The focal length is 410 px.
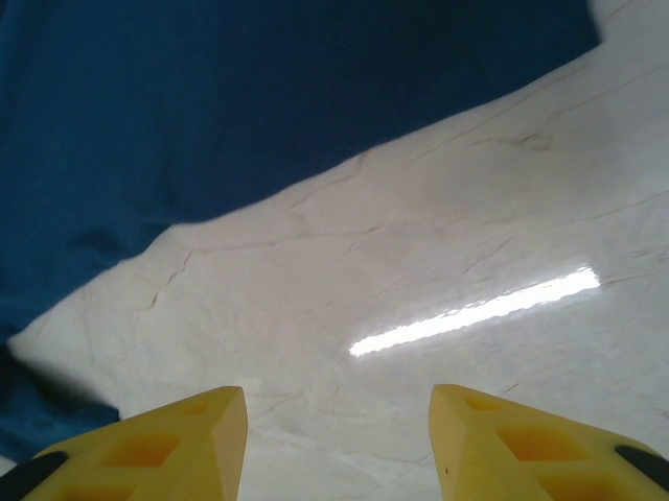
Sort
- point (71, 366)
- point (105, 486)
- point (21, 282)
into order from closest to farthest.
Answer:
point (105, 486), point (21, 282), point (71, 366)

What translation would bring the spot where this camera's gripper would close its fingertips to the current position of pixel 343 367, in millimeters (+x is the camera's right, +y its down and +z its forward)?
(5, 16, 88)

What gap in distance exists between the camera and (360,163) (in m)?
0.138

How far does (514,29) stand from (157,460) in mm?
128

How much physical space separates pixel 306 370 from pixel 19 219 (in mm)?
180

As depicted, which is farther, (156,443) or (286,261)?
(286,261)

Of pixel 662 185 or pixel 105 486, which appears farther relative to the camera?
pixel 662 185

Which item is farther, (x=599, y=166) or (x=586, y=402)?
(x=586, y=402)

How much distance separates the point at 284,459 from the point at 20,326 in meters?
0.203

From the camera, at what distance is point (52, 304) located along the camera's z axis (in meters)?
0.250

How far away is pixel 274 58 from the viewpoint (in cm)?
13.5

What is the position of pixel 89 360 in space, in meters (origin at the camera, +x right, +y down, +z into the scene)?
(-0.155, 0.070, 0.263)

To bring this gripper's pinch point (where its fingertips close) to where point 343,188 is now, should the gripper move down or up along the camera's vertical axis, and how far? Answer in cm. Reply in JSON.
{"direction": "up", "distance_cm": 5.7}

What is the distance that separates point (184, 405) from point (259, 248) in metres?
0.096

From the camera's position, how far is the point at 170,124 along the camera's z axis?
16.1cm

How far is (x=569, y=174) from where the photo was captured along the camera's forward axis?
0.116 m

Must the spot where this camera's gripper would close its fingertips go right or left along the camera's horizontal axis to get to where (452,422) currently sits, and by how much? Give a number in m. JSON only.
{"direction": "right", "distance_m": 0.022}

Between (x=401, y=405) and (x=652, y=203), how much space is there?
0.387ft

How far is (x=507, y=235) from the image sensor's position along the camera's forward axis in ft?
0.425

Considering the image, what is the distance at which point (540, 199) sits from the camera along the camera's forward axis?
12.2 cm

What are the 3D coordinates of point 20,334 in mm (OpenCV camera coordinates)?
(-216, 58, 285)

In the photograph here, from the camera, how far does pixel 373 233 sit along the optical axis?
0.147 metres

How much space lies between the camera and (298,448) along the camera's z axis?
0.217 meters

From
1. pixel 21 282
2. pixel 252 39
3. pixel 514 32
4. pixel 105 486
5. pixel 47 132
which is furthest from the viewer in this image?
pixel 21 282

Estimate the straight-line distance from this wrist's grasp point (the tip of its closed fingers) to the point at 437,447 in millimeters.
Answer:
23

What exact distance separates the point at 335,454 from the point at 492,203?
0.151 metres

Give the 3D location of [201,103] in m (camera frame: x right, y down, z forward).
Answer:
(-0.048, -0.055, 0.152)
